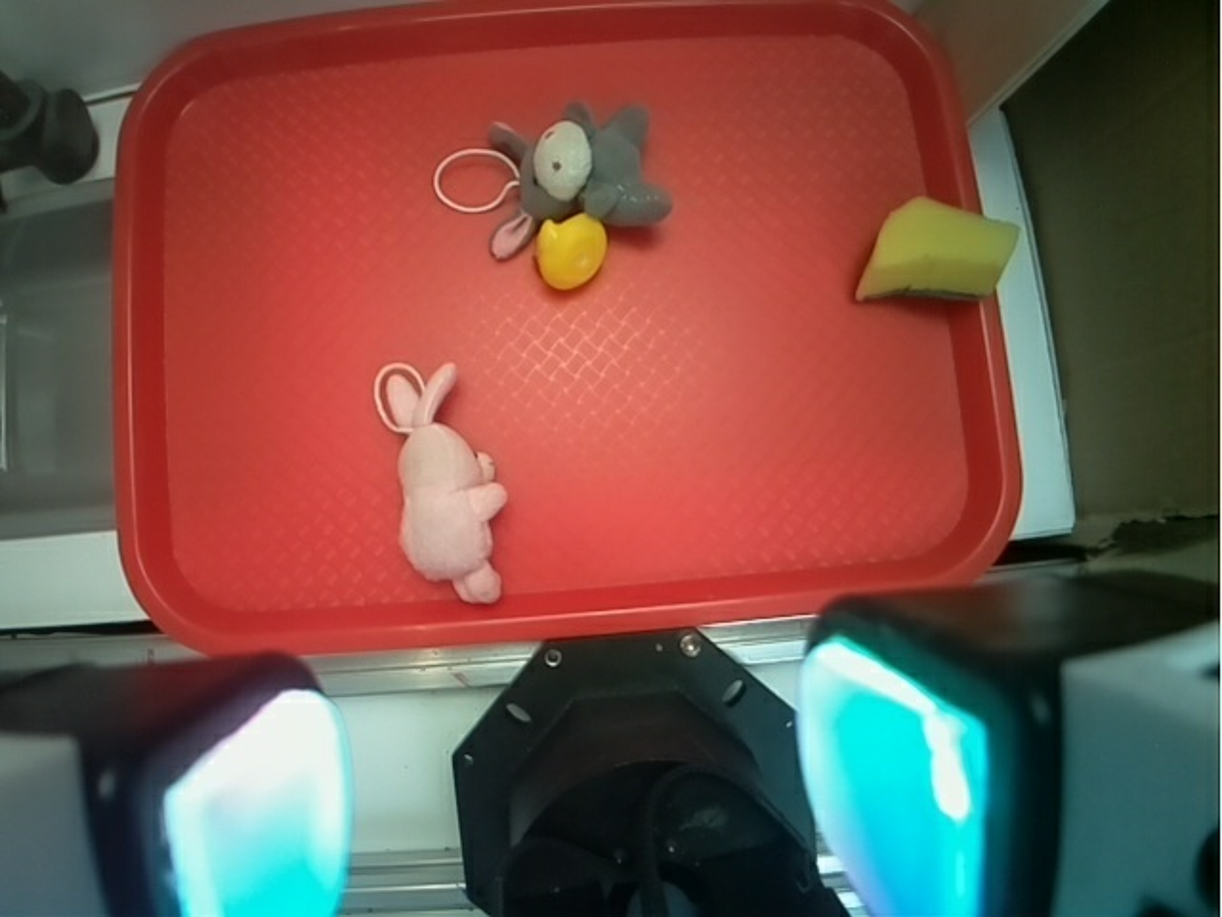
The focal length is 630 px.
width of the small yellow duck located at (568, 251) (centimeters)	3.4
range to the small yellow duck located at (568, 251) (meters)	0.281
